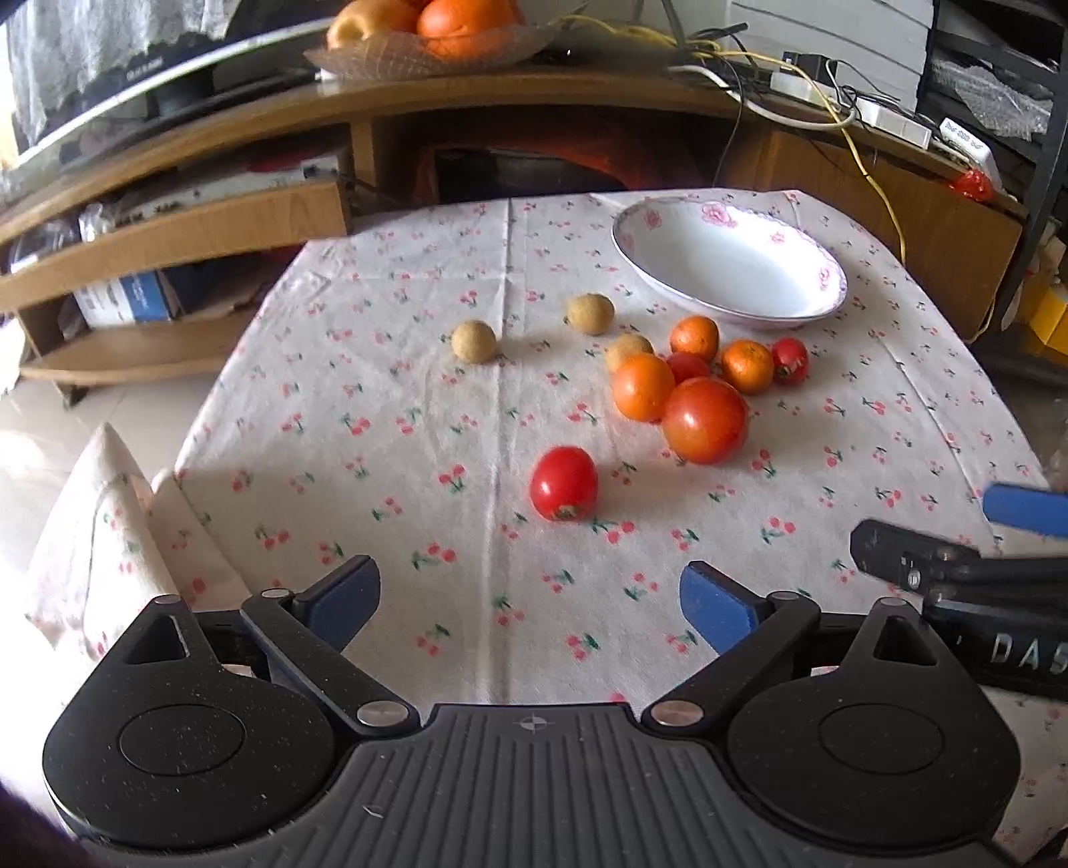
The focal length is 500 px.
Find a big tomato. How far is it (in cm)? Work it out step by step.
Location: (704, 420)
Edges: (704, 377), (704, 463)
Size in pixels = 463 - 377 = 86 px
Real size ≈ 4.1 cm
Distance = focal length * real size / size in pixels = 500 * 4.1 / 86 = 23.8 cm
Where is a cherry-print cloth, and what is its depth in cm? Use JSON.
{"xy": [414, 427], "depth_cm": 25.8}
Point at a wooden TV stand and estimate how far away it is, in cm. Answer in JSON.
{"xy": [200, 220], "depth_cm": 38.1}
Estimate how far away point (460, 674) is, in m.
0.18
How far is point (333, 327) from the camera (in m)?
0.31
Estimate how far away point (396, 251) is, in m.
0.39
